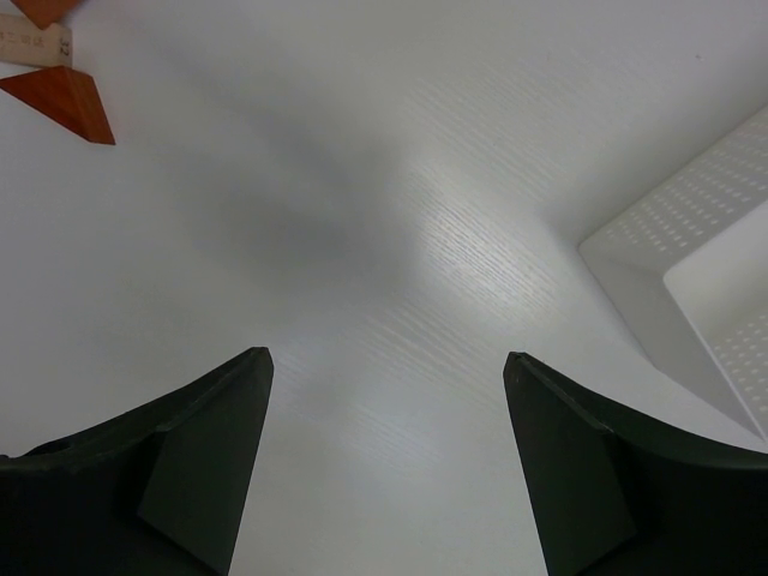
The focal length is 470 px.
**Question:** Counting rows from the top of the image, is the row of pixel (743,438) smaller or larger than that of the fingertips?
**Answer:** The row number is larger for pixel (743,438).

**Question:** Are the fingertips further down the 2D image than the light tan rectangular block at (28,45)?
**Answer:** Yes.

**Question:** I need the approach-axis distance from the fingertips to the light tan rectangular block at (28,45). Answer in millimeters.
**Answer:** For the fingertips to be even with the light tan rectangular block at (28,45), the arm must advance 204 mm.

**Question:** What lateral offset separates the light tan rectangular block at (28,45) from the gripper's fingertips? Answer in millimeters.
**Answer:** Measured sideways from the fingers, the position of the light tan rectangular block at (28,45) is 204 mm to the left.

